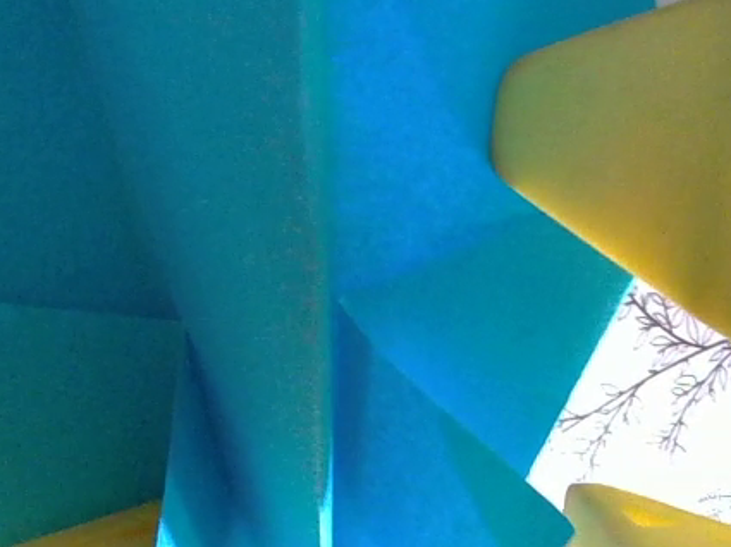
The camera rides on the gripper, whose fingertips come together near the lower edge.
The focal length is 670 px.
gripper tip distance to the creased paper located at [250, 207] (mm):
48
